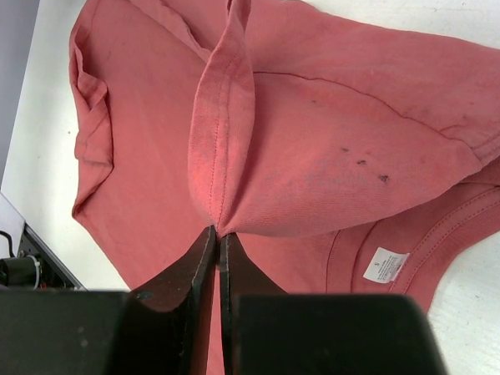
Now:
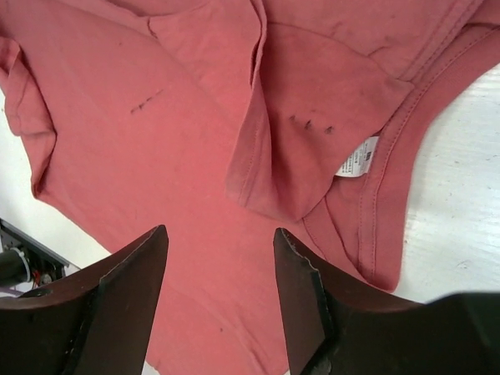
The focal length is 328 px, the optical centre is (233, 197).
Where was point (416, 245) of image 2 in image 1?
hidden
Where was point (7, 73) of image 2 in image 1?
[88, 107]
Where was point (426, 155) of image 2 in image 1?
[449, 282]
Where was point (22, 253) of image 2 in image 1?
[38, 263]
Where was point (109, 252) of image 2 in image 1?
[127, 287]
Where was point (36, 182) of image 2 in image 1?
[78, 203]
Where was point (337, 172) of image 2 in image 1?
[367, 274]
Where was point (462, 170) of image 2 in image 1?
[481, 304]
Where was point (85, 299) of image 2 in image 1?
on the gripper
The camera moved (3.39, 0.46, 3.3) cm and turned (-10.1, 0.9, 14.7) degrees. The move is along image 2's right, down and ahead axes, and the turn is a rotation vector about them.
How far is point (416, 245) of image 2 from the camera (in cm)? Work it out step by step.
Match in image 1: hidden, so can't triangulate
Depth by eye: about 21.1 cm
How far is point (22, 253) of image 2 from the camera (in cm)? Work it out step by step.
Match in image 1: (38, 263)
Lens distortion: small
Without the rotation = (38, 263) rotated by (10.1, -0.9, -14.7) degrees = (53, 252)
Disparity in x = 53 - 22 = 31 px
Pixels from centre = 53 - 233 = -180 px
Depth = (focal length * move right - pixels from centre * move ahead) / disparity = (328 * 3.39 - (-180) * 3.3) / 31 = (1111.92 - (-594)) / 31 = 1705.92 / 31 = 55.0 cm
